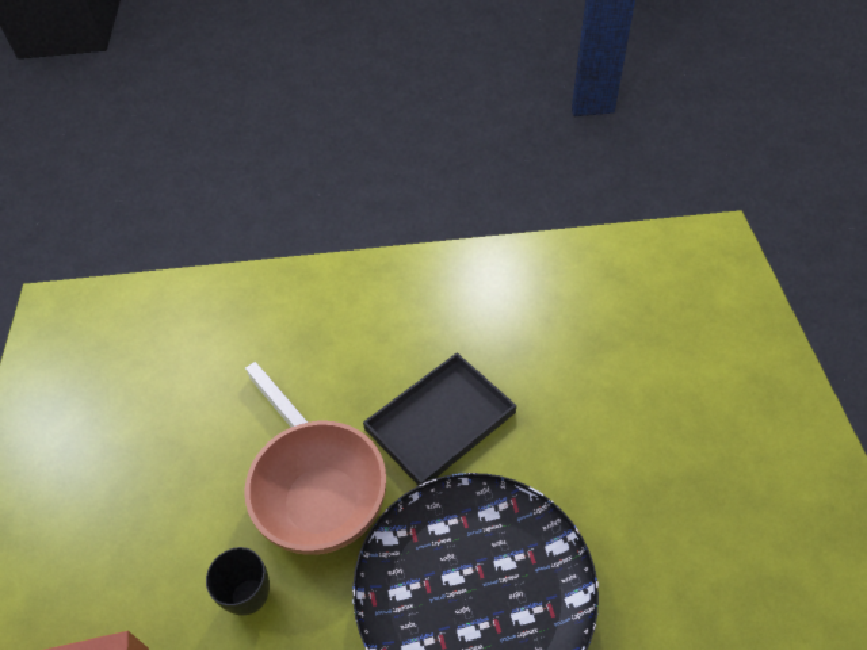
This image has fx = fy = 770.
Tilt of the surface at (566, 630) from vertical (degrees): 61 deg
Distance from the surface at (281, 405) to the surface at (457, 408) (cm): 18.6 cm
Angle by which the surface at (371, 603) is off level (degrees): 34 deg
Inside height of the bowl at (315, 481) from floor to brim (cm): 3.9 cm
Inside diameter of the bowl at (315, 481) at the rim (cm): 12.5 cm
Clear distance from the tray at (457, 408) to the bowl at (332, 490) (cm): 1.9 cm
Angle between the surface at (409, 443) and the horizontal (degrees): 0 deg
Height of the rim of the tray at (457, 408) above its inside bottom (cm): 1.3 cm
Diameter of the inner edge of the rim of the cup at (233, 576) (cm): 4.8 cm
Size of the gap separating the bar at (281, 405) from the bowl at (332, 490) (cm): 0.9 cm
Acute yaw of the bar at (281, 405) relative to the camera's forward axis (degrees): 37 deg
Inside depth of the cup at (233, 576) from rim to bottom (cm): 5.4 cm
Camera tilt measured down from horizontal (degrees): 52 deg
